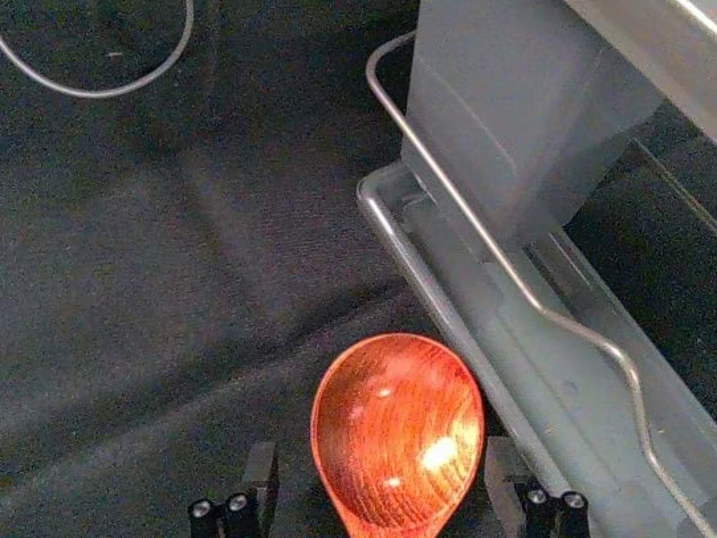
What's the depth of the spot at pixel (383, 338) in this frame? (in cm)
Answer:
Close to 19.2 centimeters.
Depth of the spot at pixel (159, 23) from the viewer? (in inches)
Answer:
Depth: 11.6 inches.
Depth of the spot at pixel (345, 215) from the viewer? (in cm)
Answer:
Looks like 24.6 centimeters.
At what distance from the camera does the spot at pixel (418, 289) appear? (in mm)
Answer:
I'd estimate 215 millimeters.
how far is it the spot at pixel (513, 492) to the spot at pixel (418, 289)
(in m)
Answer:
It's about 0.092 meters.
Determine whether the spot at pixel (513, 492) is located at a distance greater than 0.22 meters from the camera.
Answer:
no
